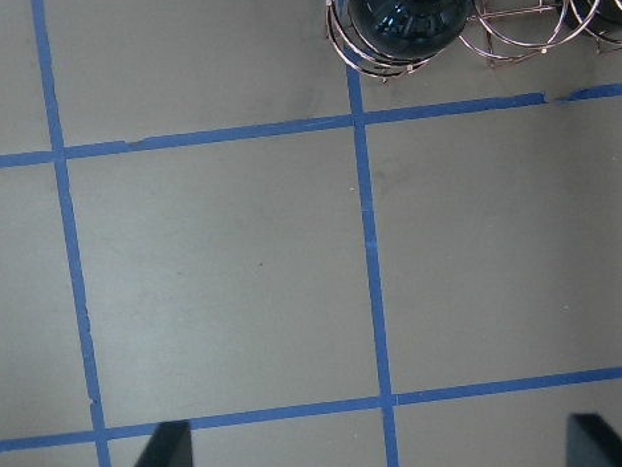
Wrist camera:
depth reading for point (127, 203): 50.9 centimetres
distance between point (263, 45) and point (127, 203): 17.0 centimetres
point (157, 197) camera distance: 50.8 centimetres
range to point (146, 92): 49.5 centimetres
